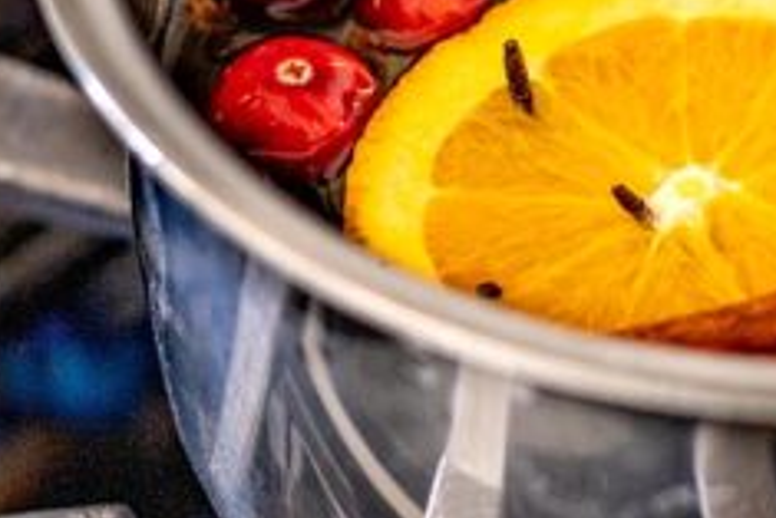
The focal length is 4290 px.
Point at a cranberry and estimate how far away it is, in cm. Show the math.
Location: (295, 103)
Edge pixels: (209, 107), (378, 100)
Apparent span = √((378 − 209)² + (107 − 100)²) = 169 px
Actual span ≈ 1.9 cm
Distance = focal length × actual span / apparent span = 4290 × 1.9 / 169 = 48.2 cm
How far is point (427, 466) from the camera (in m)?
0.414
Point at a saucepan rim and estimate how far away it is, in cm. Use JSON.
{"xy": [718, 377], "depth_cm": 38.6}
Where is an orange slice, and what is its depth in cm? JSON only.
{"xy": [695, 136], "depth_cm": 46.1}
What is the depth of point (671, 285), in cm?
44.5
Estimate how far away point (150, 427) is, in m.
0.494
